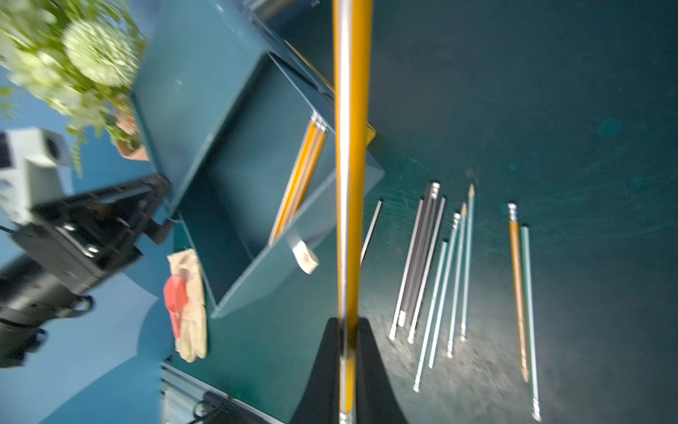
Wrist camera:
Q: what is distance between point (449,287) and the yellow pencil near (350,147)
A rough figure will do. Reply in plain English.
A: Somewhere around 31 cm.
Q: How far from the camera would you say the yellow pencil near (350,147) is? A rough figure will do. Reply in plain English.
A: The yellow pencil near (350,147) sits about 6 cm away.
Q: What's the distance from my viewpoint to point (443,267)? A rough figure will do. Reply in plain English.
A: Point (443,267) sits about 31 cm away.
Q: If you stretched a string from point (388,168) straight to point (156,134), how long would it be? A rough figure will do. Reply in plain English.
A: About 30 cm, straight-line.
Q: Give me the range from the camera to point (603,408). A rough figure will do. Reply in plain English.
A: Maybe 24 cm.
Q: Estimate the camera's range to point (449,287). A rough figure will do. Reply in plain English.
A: Looks like 31 cm.
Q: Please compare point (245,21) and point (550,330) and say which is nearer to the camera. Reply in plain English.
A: Point (245,21), it seems.
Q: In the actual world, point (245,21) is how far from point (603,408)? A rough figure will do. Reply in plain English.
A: approx 47 cm
